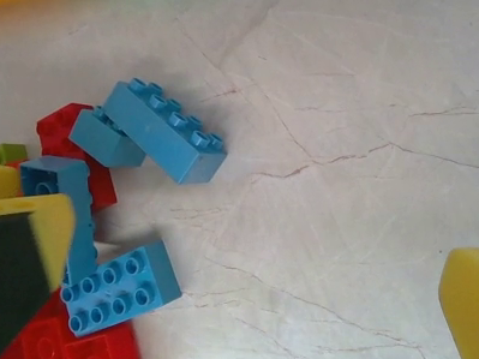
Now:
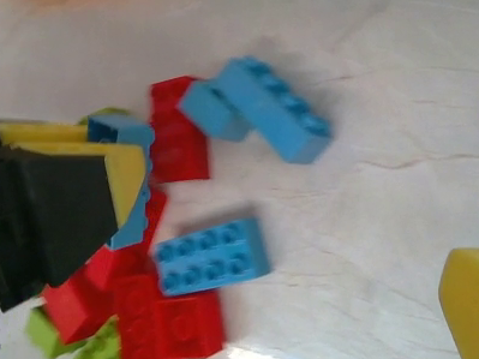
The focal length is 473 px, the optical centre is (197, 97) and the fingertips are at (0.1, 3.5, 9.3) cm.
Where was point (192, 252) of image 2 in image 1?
[98, 287]
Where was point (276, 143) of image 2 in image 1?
[168, 165]
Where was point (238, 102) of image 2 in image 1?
[128, 127]
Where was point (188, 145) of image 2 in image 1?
[83, 175]
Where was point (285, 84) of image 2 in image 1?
[174, 104]
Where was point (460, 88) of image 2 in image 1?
[336, 92]
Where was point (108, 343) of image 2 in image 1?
out of view
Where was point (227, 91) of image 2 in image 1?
[116, 117]
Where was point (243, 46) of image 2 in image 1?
[131, 68]
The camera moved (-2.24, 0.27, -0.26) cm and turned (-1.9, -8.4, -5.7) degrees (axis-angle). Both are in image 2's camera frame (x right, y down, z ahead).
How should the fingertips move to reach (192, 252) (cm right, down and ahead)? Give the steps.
In image 1: (98, 287)
Lens distortion: small
Without the rotation = (98, 287) rotated by (1.9, 8.4, 5.7) degrees = (153, 258)
Parallax in x = 153 - 192 = -39 px
Pixels from centre = 153 - 197 = -44 px
Depth = (focal length × move right - pixels from centre × move ahead) / parallax = (473 × (-2.24) - (-44) × (-0.26)) / (-39) = (-1059.52 - 11.44) / (-39) = -1070.96 / (-39) = 27.5 cm
Right of the camera = (x - centre x) × depth / focal length = (192 - 197) × 27.5 / 473 = -0.3 cm
Down from the camera = (y - centre y) × depth / focal length = (252 - 97) × 27.5 / 473 = 9.0 cm
Offset = (right, down, depth) - fingertips = (-0.3, 9.0, 27.5) - (0.1, 3.5, 9.3) = (-0.4, 5.5, 18.2) cm
Would closing now pinch that exact spot? no
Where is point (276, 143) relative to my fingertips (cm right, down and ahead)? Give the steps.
In image 1: (168, 165)
Lens distortion: small
Without the rotation = (168, 165) rotated by (1.9, 8.4, 5.7) degrees = (232, 149)
Parallax in x = 232 - 276 = -44 px
Pixels from centre = 232 - 197 = 35 px
Depth = (focal length × move right - pixels from centre × move ahead) / parallax = (473 × (-2.24) - 35 × (-0.26)) / (-44) = (-1059.52 - (-9.1)) / (-44) = -1050.42 / (-44) = 23.9 cm
Right of the camera = (x - centre x) × depth / focal length = (276 - 197) × 23.9 / 473 = 4.0 cm
Down from the camera = (y - centre y) × depth / focal length = (143 - 97) × 23.9 / 473 = 2.3 cm
Offset = (right, down, depth) - fingertips = (4.0, 2.3, 23.9) - (0.1, 3.5, 9.3) = (3.9, -1.2, 14.6) cm
Would closing now pinch that exact spot? no
